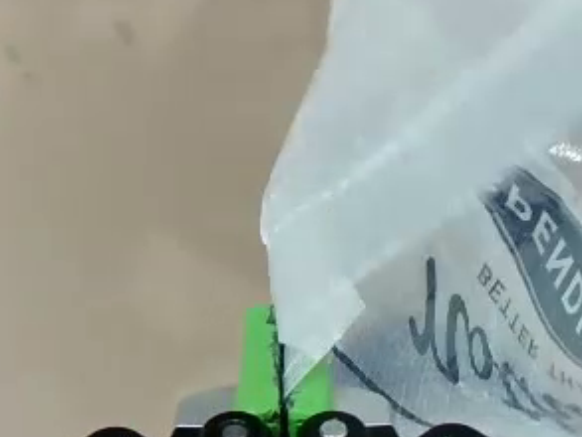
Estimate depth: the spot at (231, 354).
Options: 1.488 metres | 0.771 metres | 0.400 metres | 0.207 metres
0.400 metres

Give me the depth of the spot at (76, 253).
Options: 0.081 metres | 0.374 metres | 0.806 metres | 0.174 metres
0.374 metres

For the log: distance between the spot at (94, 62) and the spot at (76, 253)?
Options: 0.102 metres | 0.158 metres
0.102 metres

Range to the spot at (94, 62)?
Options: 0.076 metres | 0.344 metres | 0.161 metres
0.344 metres

